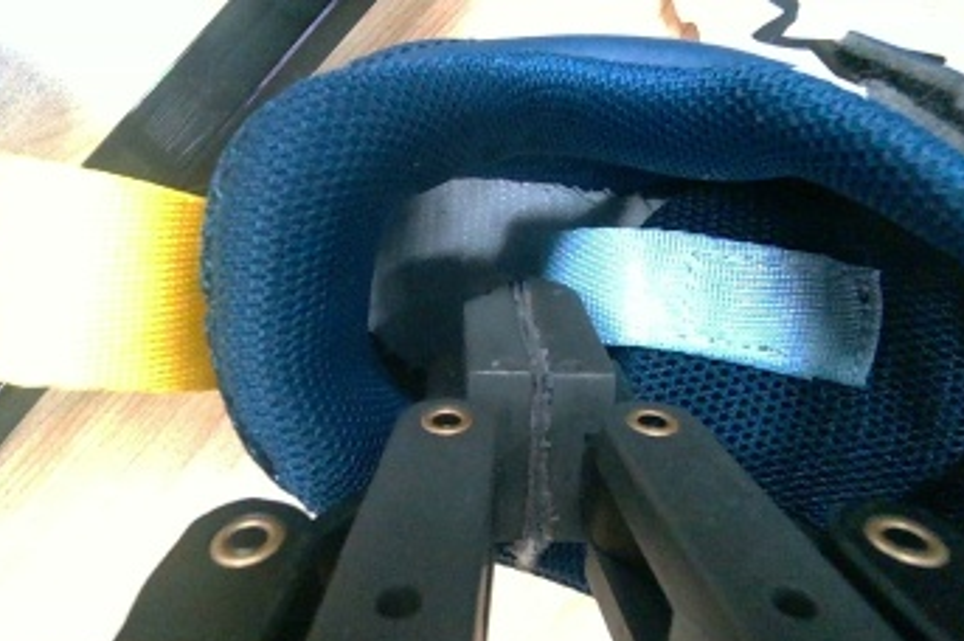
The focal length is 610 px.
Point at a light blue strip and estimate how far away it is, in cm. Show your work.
Position in the image: (757, 305)
Endpoints: (546, 270), (878, 328)
Span in the image = sqrt((878 - 546)^2 + (328 - 270)^2) = 337 px
Actual span ≈ 6.6 cm
Distance = focal length * actual span / span in the image = 610 * 6.6 / 337 = 11.9 cm
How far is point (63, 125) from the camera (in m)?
0.187
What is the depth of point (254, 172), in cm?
8.4
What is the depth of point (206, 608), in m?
0.053
